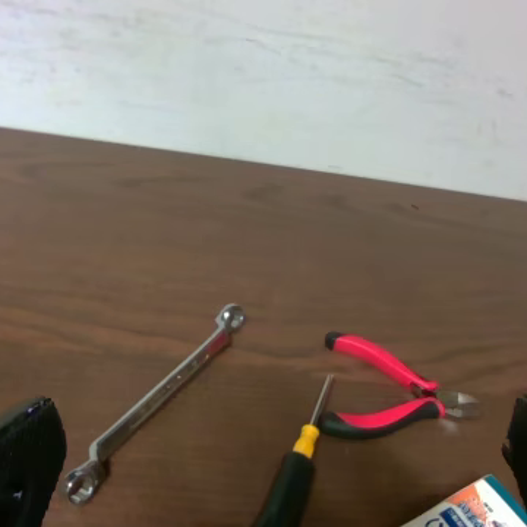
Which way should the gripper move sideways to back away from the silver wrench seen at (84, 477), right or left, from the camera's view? right
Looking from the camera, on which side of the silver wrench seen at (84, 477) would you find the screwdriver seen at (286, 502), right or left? right
